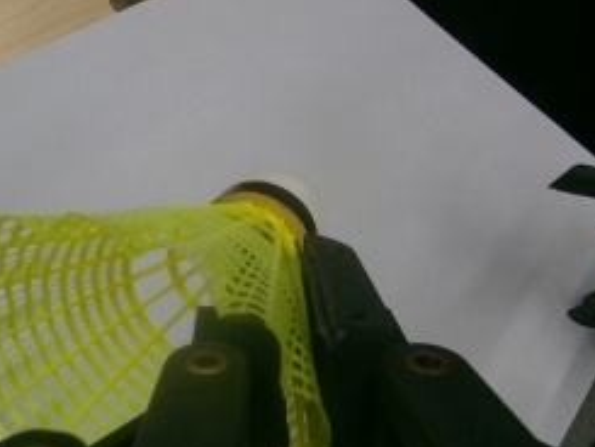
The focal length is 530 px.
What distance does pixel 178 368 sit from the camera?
7.0 cm

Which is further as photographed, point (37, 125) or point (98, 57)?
point (98, 57)

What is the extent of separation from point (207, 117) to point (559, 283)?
337 millimetres

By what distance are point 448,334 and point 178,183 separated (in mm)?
238

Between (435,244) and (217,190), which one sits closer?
(217,190)

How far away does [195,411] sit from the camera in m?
0.061

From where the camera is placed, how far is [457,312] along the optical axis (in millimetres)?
434

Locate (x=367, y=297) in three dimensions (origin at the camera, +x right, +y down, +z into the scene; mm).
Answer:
(11, 12, 87)

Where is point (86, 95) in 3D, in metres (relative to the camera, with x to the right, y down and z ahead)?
(-0.167, -0.101, 0.403)

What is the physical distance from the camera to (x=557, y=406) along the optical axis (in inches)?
16.84

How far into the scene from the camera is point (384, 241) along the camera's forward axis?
44.0cm

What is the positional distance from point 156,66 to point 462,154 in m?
0.291

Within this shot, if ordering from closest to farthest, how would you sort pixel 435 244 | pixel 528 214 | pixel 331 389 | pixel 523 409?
pixel 331 389 → pixel 523 409 → pixel 435 244 → pixel 528 214

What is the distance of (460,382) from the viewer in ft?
0.225

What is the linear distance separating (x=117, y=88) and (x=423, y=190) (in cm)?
27.5

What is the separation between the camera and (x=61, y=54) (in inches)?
16.24

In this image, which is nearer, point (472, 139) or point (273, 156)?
point (273, 156)

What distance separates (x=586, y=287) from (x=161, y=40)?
1.423 ft

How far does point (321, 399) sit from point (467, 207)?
0.435m

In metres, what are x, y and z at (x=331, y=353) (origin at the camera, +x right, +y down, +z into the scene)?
(0.005, 0.019, 0.077)

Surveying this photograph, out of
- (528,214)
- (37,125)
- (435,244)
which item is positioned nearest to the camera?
(37,125)

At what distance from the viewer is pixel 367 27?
558 mm

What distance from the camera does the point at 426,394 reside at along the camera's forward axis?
0.216 feet
